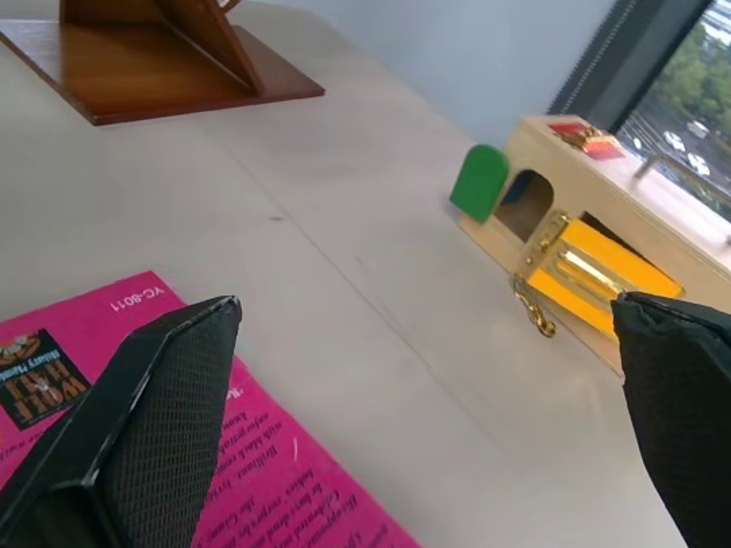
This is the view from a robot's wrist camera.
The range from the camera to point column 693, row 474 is 73 millimetres.
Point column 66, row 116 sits 386 millimetres from the camera.
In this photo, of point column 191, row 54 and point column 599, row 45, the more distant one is point column 599, row 45.
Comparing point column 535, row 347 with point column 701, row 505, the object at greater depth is point column 535, row 347.
